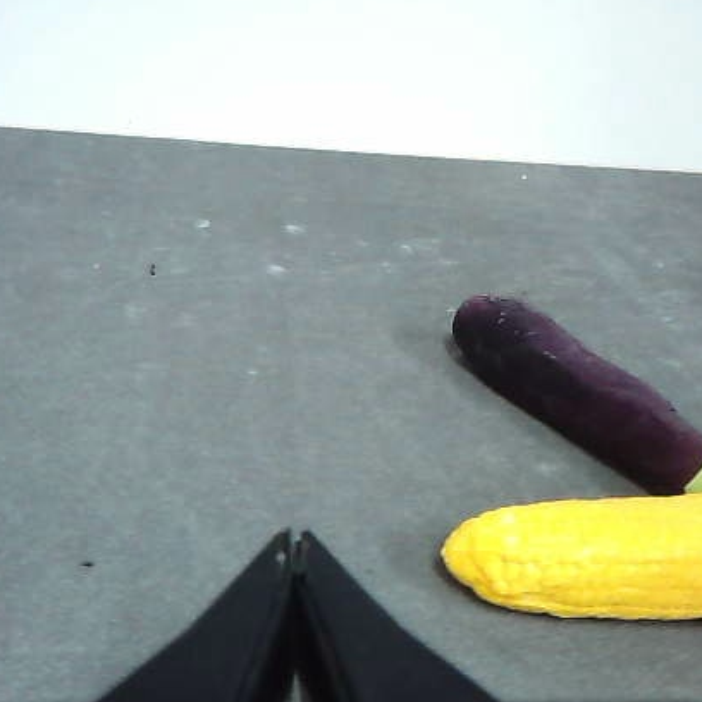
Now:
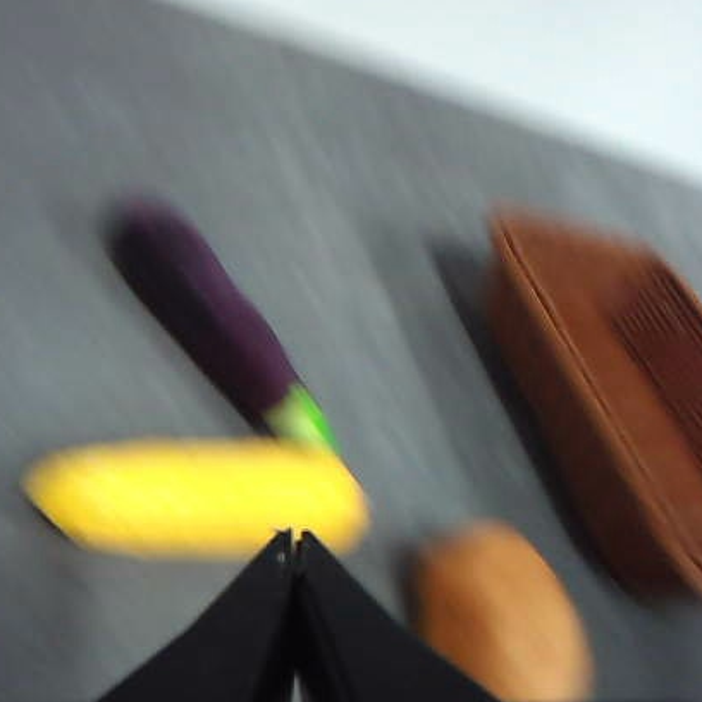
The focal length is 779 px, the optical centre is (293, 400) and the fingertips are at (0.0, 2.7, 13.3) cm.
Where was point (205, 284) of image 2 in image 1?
[561, 352]
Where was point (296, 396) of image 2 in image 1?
out of view
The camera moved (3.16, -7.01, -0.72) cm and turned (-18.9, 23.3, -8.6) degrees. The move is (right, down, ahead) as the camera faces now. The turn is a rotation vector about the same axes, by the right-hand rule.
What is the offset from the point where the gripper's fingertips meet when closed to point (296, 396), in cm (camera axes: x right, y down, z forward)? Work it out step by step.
Same point in image 1: out of view, so can't triangulate
Depth ≈ 36.2 cm
Right of the camera = (x - centre x) * depth / focal length = (296 - 293) * 36.2 / 779 = 0.1 cm
Down from the camera = (y - centre y) * depth / focal length = (396 - 400) * 36.2 / 779 = -0.2 cm
From the fingertips = (right, down, depth) - fingertips = (0.1, -0.2, 36.2) - (0.0, 2.7, 13.3) = (0.1, -2.9, 22.9) cm
Between the fingers? no
